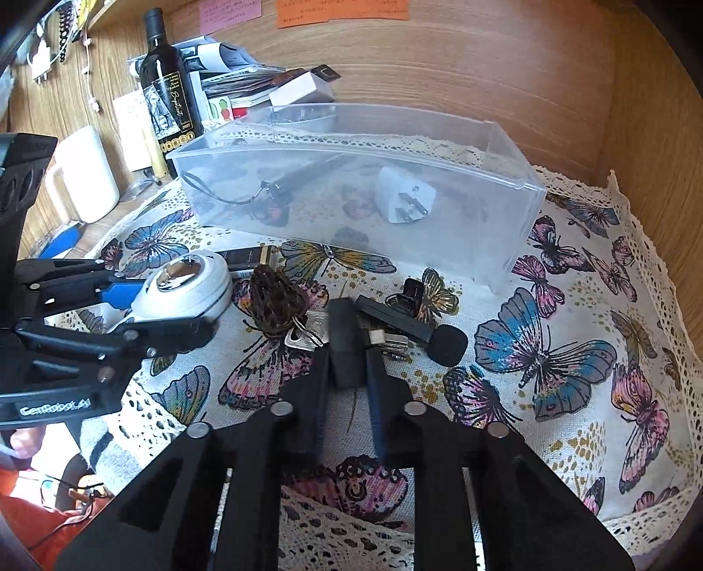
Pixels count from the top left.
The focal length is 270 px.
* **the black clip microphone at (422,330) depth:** 12.2 centimeters
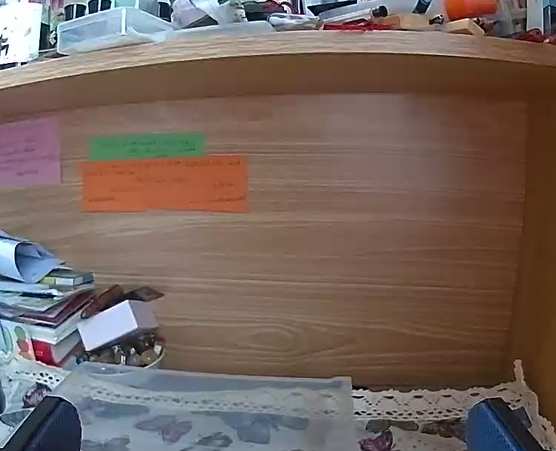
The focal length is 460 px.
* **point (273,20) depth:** 28.2 centimeters
